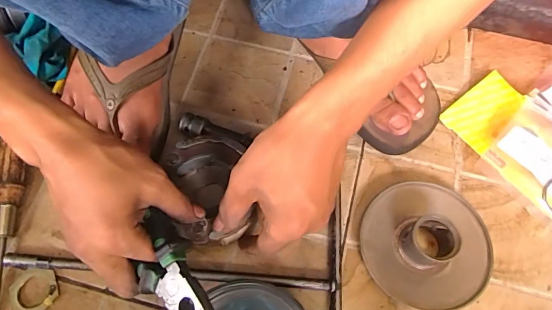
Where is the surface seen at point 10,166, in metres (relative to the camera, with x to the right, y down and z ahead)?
(-0.253, 0.011, 0.352)

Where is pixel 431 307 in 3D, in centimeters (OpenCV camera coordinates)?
(13.8, 13.6, 34.2)

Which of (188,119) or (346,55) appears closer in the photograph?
(346,55)

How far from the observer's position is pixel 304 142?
0.27 metres

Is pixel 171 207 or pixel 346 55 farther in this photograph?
pixel 171 207

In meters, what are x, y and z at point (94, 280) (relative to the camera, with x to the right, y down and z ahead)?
(-0.167, 0.115, 0.342)

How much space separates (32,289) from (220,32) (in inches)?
13.17

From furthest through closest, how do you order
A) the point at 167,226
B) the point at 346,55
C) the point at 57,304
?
the point at 57,304 > the point at 167,226 > the point at 346,55

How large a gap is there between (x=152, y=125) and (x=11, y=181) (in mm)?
140

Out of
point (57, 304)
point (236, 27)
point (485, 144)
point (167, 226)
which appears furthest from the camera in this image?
point (236, 27)

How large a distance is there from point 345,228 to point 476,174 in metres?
0.15

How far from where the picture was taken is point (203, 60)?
0.45 m

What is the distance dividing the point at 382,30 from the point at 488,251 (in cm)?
23.7

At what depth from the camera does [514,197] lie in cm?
38.8

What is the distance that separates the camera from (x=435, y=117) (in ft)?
1.35

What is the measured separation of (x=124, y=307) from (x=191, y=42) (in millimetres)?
299

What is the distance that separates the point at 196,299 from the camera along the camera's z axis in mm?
261

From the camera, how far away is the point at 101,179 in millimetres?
264

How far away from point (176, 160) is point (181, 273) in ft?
0.38

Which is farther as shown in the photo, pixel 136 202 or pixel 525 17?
pixel 525 17

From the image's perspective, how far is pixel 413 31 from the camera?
241 mm

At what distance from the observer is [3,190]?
1.137 ft

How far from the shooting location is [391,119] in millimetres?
391
